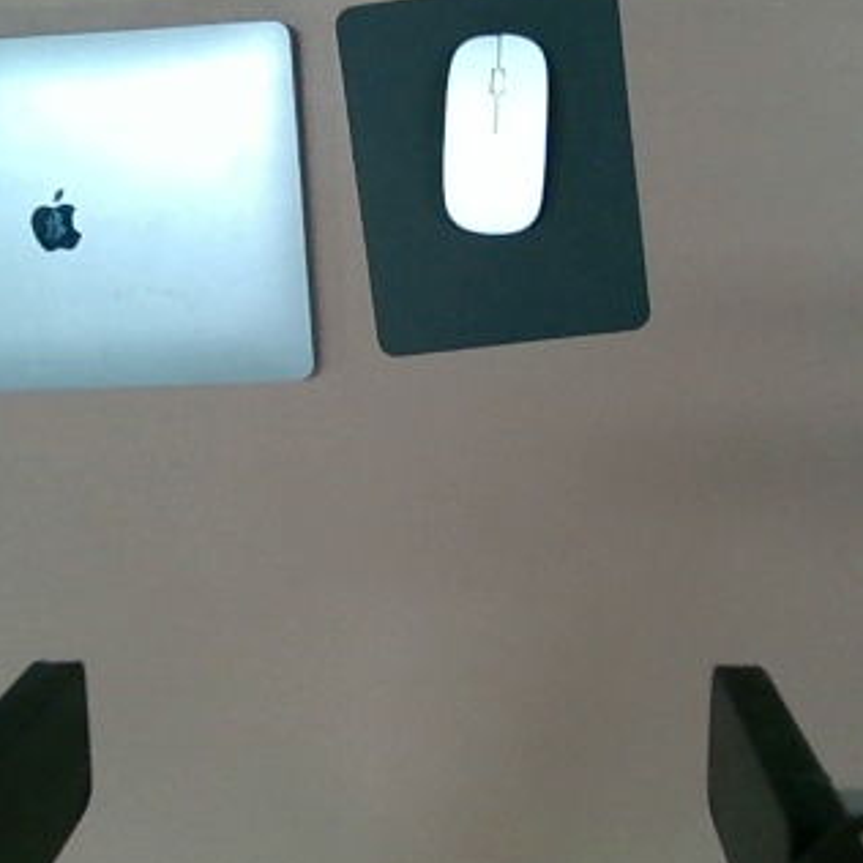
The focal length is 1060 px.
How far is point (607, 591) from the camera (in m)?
0.661
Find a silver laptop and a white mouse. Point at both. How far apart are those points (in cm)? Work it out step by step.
Silver laptop: at (53, 211), depth ~ 63.5 cm
White mouse: at (495, 96), depth ~ 60.1 cm
Offset in the image plane ~ 27.2 cm
Depth offset = 63.5 - 60.1 = 3.4 cm
Straight-line distance = sqrt(offset in the image plane**2 + depth offset**2) = sqrt(27.2**2 + 3.4**2) = 27.4 cm
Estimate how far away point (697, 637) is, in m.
0.662
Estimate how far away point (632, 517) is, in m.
0.653
